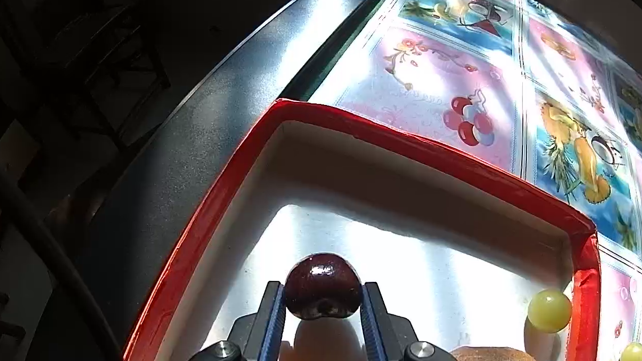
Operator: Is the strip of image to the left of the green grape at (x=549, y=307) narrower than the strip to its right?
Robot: no
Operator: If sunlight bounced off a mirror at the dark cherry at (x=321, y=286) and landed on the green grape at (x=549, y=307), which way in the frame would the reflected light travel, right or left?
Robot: right
